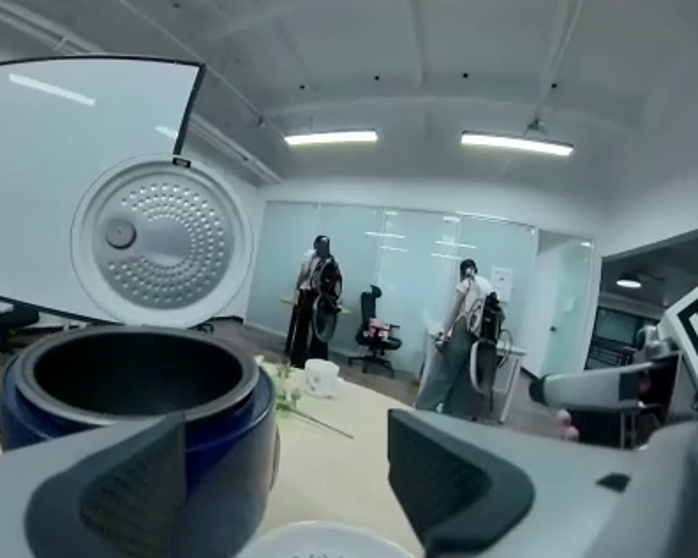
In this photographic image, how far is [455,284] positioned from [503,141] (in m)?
1.893

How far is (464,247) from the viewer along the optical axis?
3732mm

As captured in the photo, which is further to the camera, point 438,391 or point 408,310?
point 408,310

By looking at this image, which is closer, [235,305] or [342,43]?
[342,43]

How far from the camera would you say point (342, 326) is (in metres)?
4.001

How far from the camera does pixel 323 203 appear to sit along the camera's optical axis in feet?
14.049

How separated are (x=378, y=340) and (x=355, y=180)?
2.517 m

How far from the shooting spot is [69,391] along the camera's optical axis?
168mm

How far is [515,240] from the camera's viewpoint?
356.0 cm

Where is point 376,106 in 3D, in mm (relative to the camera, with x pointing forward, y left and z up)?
(3364, -458, 2364)

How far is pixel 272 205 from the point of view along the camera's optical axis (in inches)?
177.84

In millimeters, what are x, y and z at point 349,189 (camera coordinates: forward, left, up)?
(4206, -43, 1446)

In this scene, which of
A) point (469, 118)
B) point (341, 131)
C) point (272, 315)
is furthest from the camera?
point (272, 315)

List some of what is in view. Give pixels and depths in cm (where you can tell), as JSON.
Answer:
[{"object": "whiteboard stand", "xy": [59, 185], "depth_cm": 47.0}, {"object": "cooker", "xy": [140, 396]}]

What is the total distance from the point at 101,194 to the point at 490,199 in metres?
4.316

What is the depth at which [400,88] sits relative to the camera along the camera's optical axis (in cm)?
299.9

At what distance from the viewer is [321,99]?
3.272m

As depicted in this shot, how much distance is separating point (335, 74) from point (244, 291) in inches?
143.93
